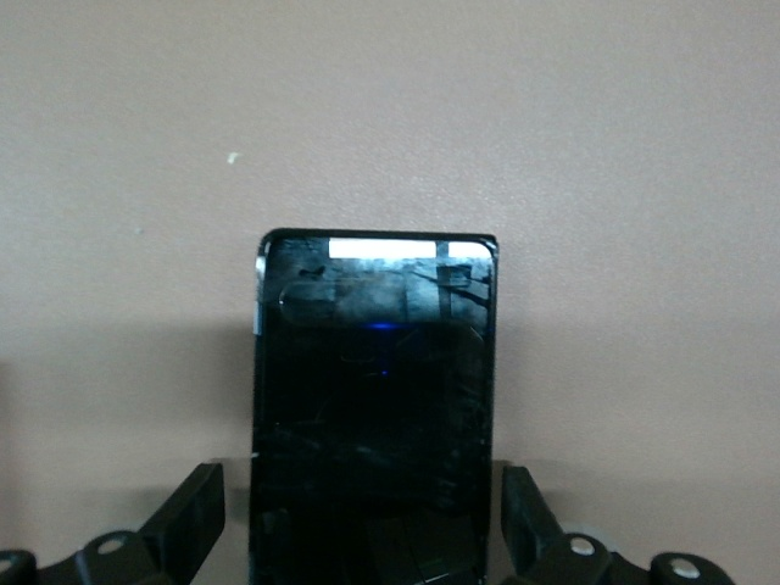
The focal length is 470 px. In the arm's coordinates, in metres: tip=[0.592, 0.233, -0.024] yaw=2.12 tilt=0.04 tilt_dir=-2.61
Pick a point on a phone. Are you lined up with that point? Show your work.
Phone: pixel (374, 328)
Going straight down, the gripper lands at: (364, 476)
Error right in the image ~ 0.006 m
Error up in the image ~ 0.054 m
Image right, in the arm's axes = (cos(yaw), sin(yaw)) = (cos(2.12), sin(2.12)) = (-0.522, 0.853)
Image up, in the arm's axes = (-sin(yaw), cos(yaw)) = (-0.853, -0.522)
Move = error right * image right + error up * image up = 0.006 * (-0.522, 0.853) + 0.054 * (-0.853, -0.522) = (-0.049, -0.023) m
Goal = tip + move = (0.592, 0.233) + (-0.049, -0.023) = (0.543, 0.210) m
Length of the move = sqrt((-0.049)**2 + (-0.023)**2) = 0.054 m
Lined up (within 0.02 m)? 0.054 >= 0.02, so no
